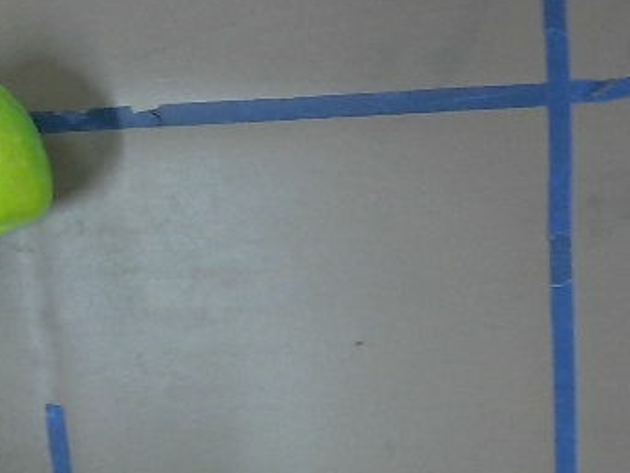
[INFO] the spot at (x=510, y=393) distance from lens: 15.3 inches.
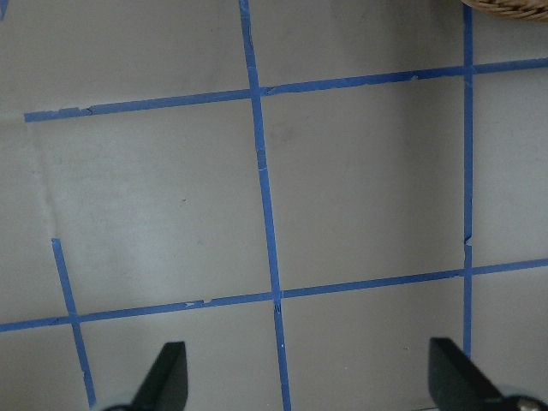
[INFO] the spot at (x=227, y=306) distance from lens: 19.2 inches.
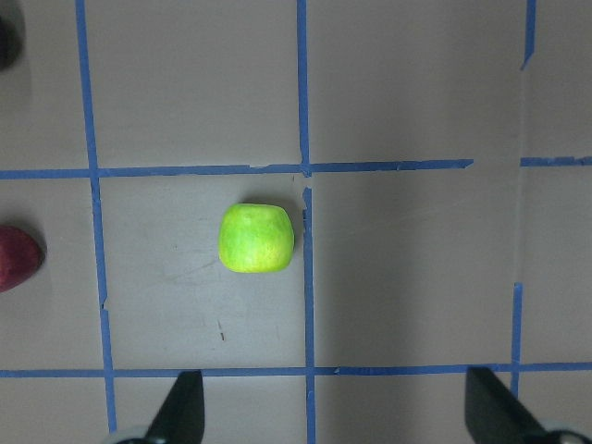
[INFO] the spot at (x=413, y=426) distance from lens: 20.2 inches.
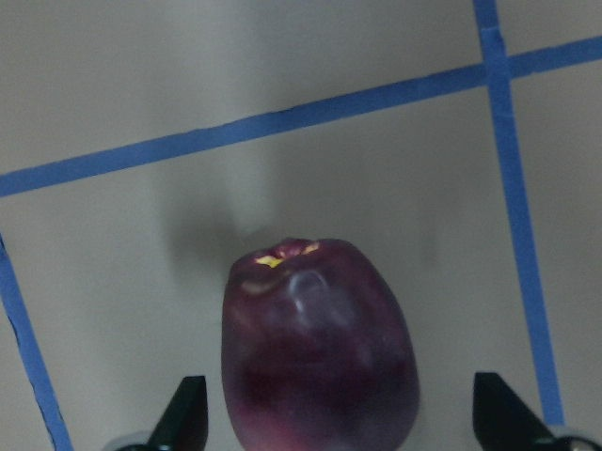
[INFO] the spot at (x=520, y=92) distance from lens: 7.5 inches.
